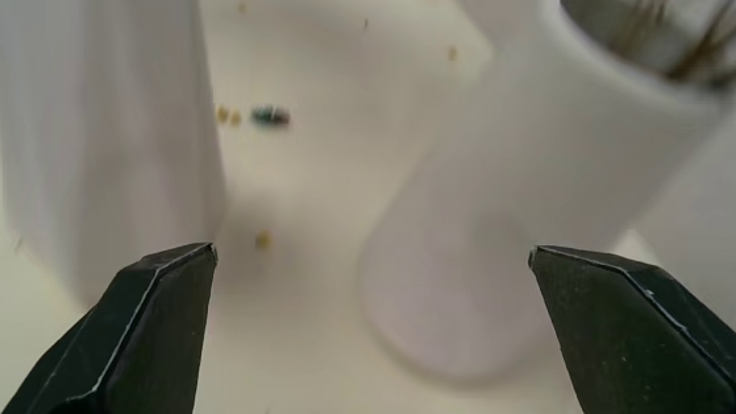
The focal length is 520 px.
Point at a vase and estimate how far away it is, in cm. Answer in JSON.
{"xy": [569, 136], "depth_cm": 15.1}
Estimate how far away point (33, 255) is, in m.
0.205
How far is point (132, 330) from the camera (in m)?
0.064
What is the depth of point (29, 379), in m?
0.059
